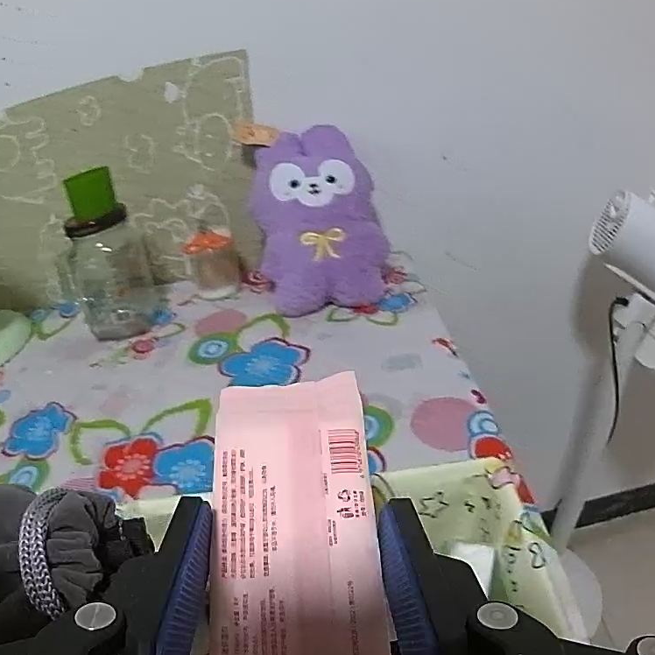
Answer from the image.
For the purple plush rabbit, is its width over 200 mm? No
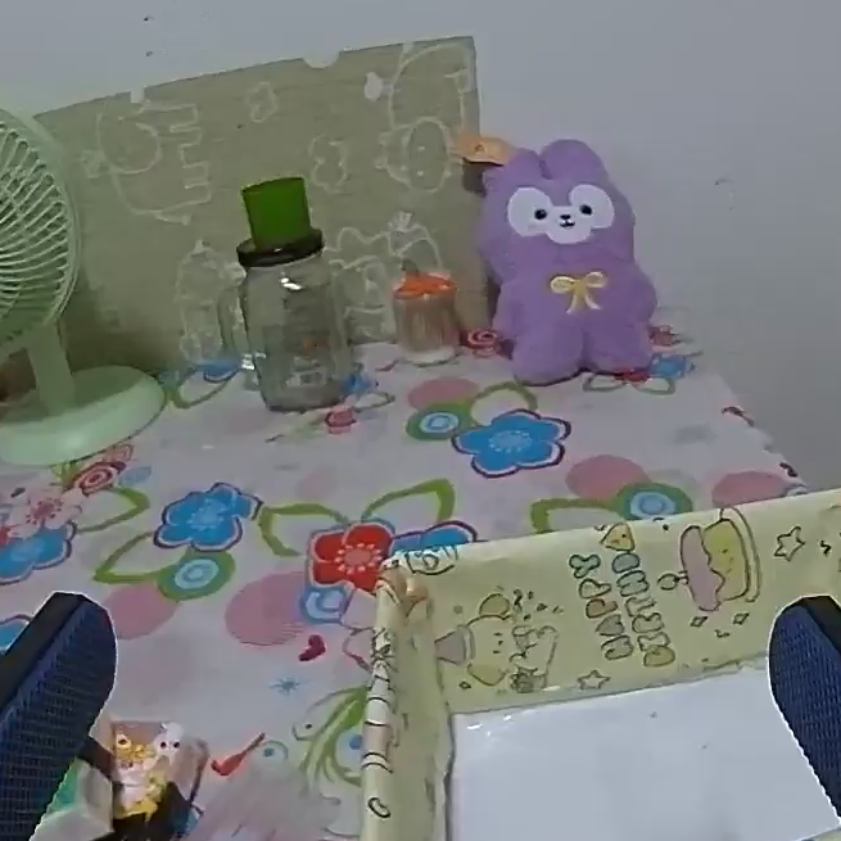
For the purple plush, is its width over 300 mm? No
